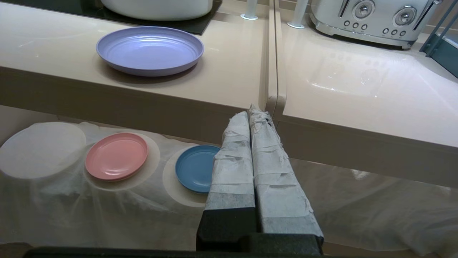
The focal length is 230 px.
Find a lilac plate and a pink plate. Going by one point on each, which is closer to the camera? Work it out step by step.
Lilac plate: at (149, 49), depth ≈ 49.1 cm
Pink plate: at (116, 155), depth ≈ 79.0 cm
Depths: 49.1 < 79.0
Closer: lilac plate
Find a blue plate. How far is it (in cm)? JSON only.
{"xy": [195, 168], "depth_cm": 79.0}
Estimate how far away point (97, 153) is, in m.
0.785
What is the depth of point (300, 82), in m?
0.464
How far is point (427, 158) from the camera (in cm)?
38.8
